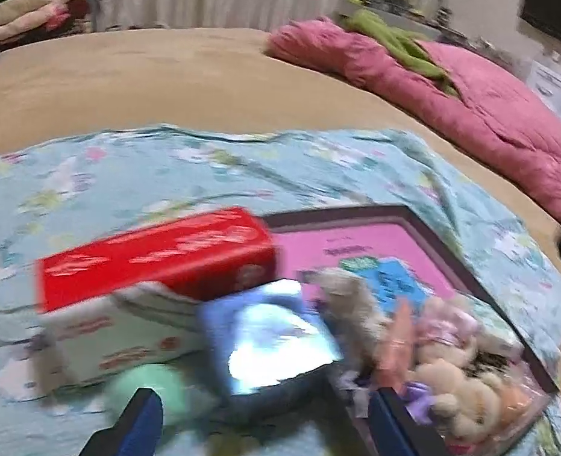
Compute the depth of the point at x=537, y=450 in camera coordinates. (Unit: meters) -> 0.242
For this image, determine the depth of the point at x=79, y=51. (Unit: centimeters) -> 105.4
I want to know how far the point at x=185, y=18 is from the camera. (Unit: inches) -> 94.5
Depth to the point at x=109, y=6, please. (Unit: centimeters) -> 208.3
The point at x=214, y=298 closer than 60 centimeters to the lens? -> yes
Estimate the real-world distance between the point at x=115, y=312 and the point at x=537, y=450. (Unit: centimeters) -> 38.8
